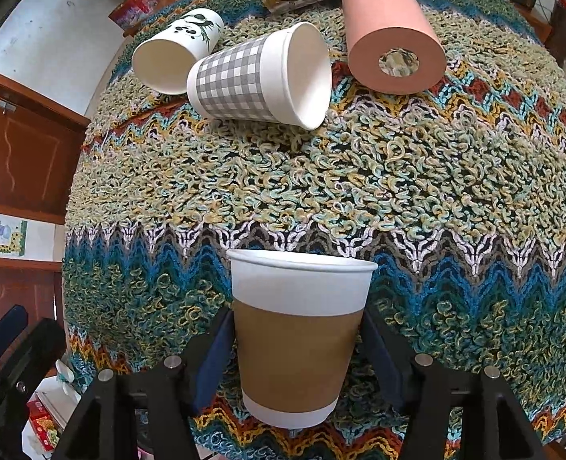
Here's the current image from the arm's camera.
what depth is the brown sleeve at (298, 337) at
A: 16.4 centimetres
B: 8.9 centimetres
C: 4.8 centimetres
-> B
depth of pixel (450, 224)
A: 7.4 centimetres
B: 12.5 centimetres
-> B
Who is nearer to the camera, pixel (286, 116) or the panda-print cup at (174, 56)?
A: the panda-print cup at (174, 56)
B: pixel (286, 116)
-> B
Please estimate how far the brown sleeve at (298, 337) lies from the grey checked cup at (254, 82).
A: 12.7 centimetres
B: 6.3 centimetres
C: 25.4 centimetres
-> A
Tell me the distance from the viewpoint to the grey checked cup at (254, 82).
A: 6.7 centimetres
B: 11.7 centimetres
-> B
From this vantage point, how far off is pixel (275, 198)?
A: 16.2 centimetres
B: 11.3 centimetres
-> A
